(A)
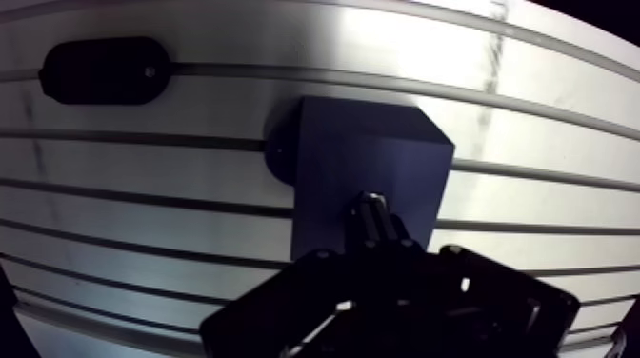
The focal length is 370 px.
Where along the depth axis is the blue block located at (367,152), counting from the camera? 165 mm
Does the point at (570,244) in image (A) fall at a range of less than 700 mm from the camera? Yep
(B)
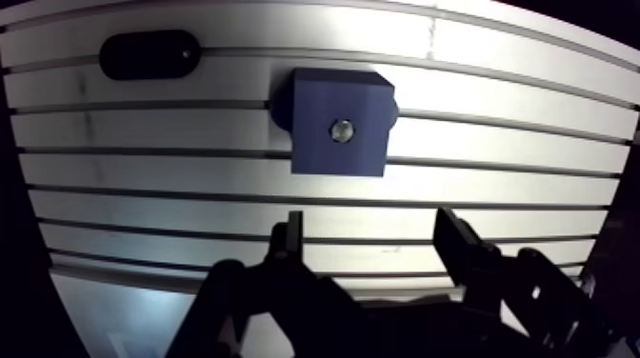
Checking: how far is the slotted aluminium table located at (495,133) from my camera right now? 345 mm
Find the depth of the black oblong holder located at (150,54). 296 mm
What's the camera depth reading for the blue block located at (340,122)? 266 mm
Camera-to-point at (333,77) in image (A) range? 223 mm
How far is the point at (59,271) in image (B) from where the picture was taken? 417 mm
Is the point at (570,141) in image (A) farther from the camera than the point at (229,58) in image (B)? Nope
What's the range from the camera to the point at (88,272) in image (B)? 422 mm
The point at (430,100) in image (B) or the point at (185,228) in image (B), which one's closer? The point at (430,100) in image (B)
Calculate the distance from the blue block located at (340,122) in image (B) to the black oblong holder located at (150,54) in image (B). 183 mm
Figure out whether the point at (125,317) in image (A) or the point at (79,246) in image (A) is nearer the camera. The point at (79,246) in image (A)
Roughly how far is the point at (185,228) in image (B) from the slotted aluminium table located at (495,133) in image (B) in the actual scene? 354 mm
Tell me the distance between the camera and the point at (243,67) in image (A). 222 mm
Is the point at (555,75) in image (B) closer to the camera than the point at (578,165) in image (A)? Nope
